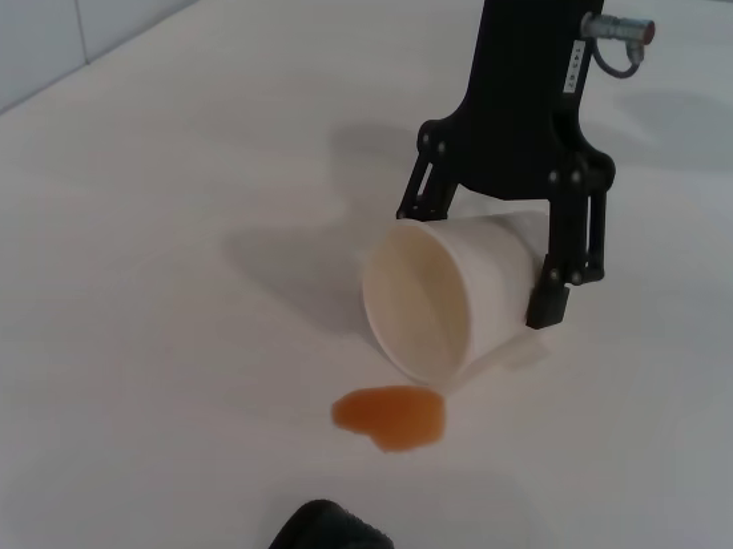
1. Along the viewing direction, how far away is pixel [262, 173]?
50.7 cm
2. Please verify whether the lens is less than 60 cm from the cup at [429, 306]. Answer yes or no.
Yes
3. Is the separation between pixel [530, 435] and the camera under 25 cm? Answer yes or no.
No
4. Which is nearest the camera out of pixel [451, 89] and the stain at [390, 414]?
The stain at [390, 414]
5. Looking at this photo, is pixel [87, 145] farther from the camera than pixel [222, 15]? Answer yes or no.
No
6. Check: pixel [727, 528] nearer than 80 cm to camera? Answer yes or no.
Yes
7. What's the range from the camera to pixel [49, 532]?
29.4 cm
